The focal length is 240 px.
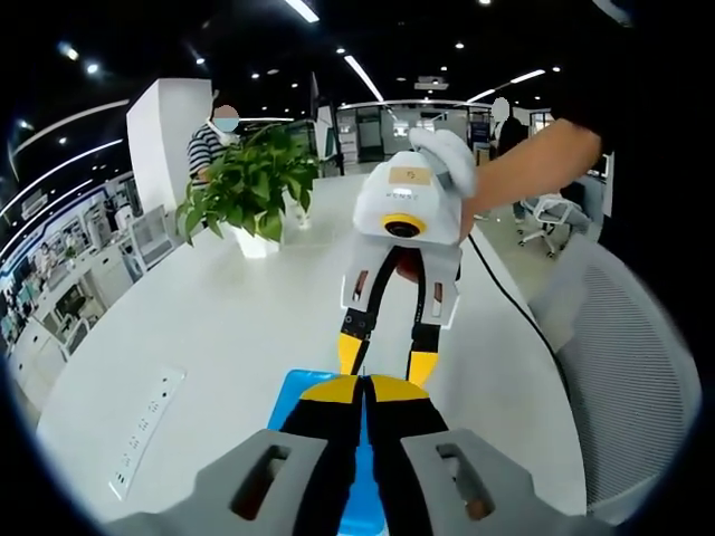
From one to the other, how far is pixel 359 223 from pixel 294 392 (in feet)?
0.656

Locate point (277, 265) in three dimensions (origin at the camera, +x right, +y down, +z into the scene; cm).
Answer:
(-21.2, -0.9, 56.8)

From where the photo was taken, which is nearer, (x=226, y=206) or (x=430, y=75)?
(x=226, y=206)

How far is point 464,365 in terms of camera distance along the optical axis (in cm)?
27.6

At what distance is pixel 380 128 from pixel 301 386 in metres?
6.316

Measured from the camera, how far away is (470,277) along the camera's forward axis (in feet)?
1.445

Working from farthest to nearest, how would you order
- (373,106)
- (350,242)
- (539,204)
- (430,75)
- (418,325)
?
1. (373,106)
2. (430,75)
3. (539,204)
4. (350,242)
5. (418,325)

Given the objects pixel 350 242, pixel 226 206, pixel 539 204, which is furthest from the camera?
pixel 539 204

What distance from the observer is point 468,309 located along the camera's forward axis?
36.6 centimetres

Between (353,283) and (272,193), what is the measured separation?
0.408 metres

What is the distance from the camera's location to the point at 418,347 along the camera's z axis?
171 millimetres

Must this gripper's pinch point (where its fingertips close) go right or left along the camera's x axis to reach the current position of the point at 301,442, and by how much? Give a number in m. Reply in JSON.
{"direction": "left", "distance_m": 0.021}

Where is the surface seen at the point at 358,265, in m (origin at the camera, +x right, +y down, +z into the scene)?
(-0.003, -0.003, 0.199)

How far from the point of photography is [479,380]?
0.826 feet

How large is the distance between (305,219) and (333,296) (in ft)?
1.286

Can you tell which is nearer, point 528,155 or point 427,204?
point 427,204

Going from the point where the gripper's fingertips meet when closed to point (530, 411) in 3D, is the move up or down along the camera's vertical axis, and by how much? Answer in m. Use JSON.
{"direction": "down", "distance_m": 0.115}

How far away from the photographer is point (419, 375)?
0.543 ft

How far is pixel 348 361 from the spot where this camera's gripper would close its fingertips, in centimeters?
7.1

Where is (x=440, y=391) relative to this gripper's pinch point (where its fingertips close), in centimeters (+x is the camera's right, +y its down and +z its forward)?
(9.3, 9.2, 13.5)

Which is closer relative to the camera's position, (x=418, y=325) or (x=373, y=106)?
(x=418, y=325)

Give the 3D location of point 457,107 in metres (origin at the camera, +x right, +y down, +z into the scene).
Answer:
(2.456, -4.144, 4.663)

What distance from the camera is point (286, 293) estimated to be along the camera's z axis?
46.2cm

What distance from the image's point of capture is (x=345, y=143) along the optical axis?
18.403 ft

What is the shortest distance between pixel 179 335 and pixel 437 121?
6.484m

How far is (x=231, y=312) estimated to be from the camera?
423 millimetres

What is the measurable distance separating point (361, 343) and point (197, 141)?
57.06 inches
